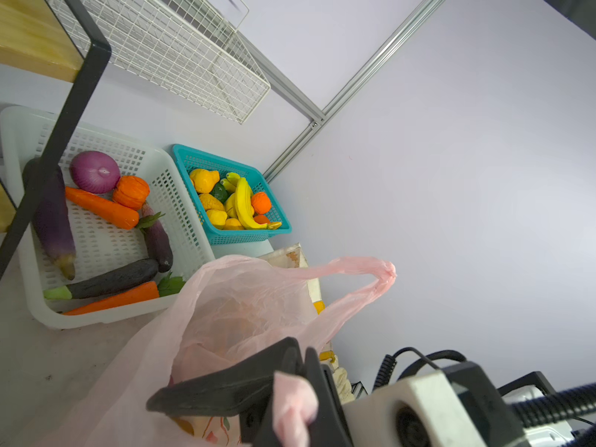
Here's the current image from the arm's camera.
(1) Please tell me the depth of pixel (x=510, y=233) as seen from the camera. Give it in cm. No need to be exact. Leave out the unit.
Solution: 62
(2) depth from camera for pixel (x=379, y=205)
Give it in cm. No need to be exact. Leave out the unit.
Solution: 78
(3) What's the camera depth reading for pixel (x=267, y=427)? Give it in cm. No need to be exact. Leave out the unit.
Solution: 6
(4) What distance separates pixel (x=73, y=319) from the camera? Give it in cm. No need to be exact. Leave out the unit.
Solution: 30
(5) Tell me how far into the scene pixel (x=484, y=110) sits, measured from the camera. Give it in cm. No need to be exact. Leave out the unit.
Solution: 64
